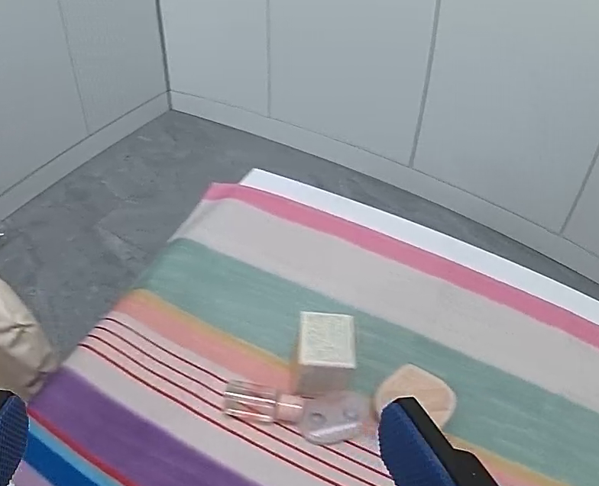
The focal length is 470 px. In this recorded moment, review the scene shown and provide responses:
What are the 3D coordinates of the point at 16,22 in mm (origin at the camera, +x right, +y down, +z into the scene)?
(-695, -593, 959)

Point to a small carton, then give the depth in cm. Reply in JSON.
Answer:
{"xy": [325, 357], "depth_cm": 34.8}

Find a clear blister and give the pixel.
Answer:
[331,422]

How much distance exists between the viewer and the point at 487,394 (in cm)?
39.0

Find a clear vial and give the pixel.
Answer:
(253,400)

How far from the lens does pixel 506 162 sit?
44.84 inches

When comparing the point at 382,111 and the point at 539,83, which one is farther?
the point at 382,111

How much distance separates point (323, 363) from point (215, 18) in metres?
1.272

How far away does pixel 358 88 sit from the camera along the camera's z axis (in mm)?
1243

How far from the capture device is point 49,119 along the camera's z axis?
119.3 centimetres

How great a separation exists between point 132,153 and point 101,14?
1.531 feet

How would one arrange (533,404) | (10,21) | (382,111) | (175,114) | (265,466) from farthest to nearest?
(175,114) → (382,111) → (10,21) → (533,404) → (265,466)

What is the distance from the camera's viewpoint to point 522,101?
1.019m

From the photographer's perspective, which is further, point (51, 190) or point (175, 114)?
point (175, 114)

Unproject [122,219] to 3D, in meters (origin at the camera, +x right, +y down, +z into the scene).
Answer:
(-0.473, -0.067, 1.204)

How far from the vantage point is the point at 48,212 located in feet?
3.962

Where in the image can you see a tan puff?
(419, 395)

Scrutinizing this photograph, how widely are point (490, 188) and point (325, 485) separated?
1072mm

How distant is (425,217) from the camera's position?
1294 mm

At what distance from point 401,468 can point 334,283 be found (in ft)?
1.221

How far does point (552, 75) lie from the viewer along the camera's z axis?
93.7cm
